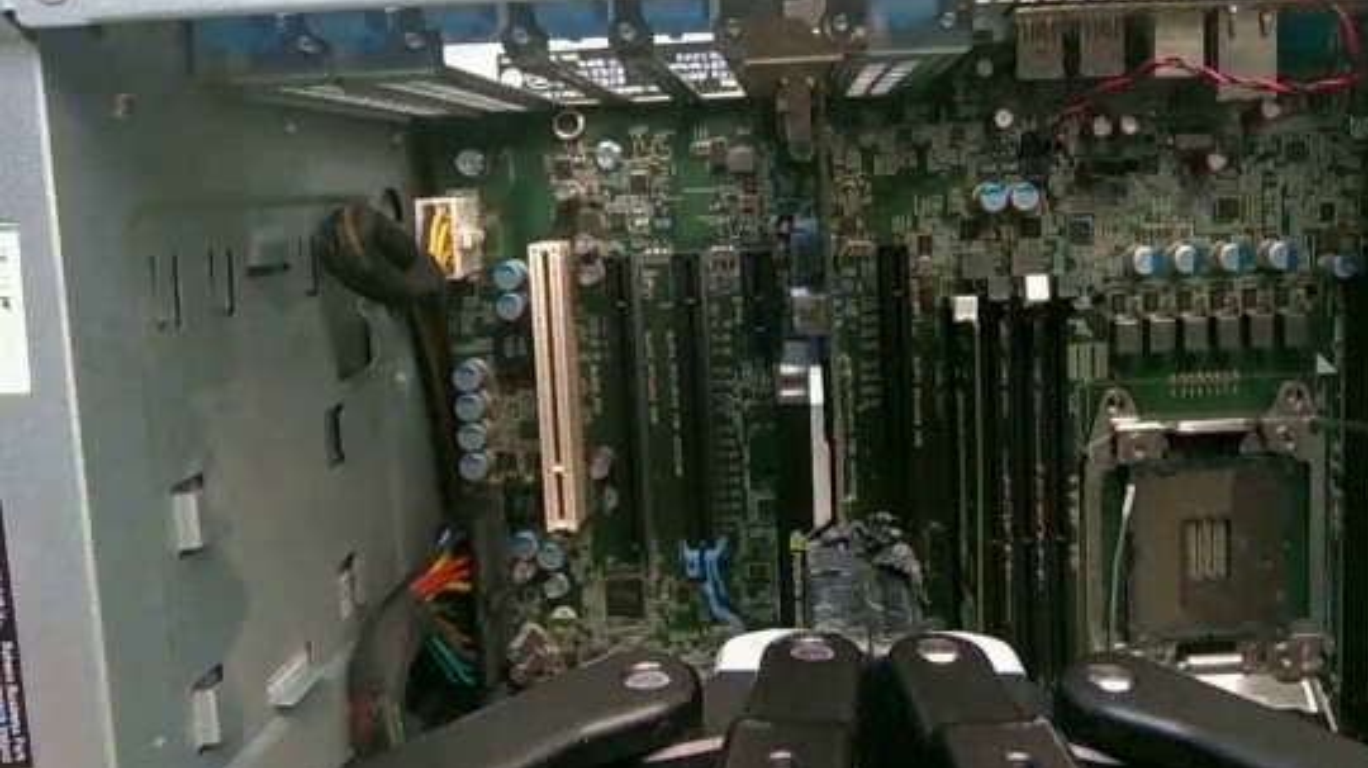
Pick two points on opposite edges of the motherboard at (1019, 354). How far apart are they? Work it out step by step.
Real size ≈ 27.8 cm
Edges: (454, 354), (1356, 354)
Apparent size = 1356 − 454 = 902 px
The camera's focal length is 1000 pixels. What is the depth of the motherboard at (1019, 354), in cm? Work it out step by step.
Depth = focal length × real size ÷ apparent size = 1000 × 27.8 ÷ 902 = 30.8 cm
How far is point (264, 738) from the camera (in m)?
0.208
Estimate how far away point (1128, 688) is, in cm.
10.0
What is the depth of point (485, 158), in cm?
30.0
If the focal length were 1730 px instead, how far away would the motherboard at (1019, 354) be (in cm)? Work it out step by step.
Depth = focal length × real size ÷ apparent size = 1730 × 27.8 ÷ 902 = 53.3 cm
